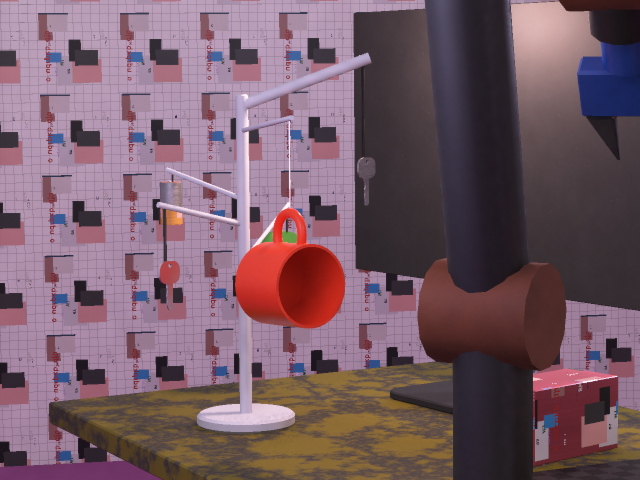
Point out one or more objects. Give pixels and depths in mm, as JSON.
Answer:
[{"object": "key", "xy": [366, 173], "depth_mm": 1944}, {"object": "mug", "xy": [298, 280], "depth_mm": 1840}]

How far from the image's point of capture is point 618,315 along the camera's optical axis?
536.9 cm

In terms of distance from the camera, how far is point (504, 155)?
139.3 centimetres

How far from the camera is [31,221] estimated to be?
5005mm

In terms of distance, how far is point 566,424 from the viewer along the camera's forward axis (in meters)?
1.773

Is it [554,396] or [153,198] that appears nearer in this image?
[554,396]

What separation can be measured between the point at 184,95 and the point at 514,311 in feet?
12.234

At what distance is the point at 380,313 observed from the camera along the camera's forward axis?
5226 mm

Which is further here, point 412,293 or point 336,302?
point 412,293

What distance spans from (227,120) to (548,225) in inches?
124.87

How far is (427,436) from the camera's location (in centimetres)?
189.6

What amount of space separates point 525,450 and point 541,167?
1.976ft

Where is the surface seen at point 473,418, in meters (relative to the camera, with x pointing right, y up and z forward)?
(0.129, -0.150, 1.437)

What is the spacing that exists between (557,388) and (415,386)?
0.406m

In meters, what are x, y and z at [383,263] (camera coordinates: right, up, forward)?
(0.083, -0.031, 2.244)

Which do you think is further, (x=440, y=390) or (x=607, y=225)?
(x=440, y=390)

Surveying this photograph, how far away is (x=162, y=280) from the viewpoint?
188.5 centimetres

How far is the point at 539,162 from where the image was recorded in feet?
6.504
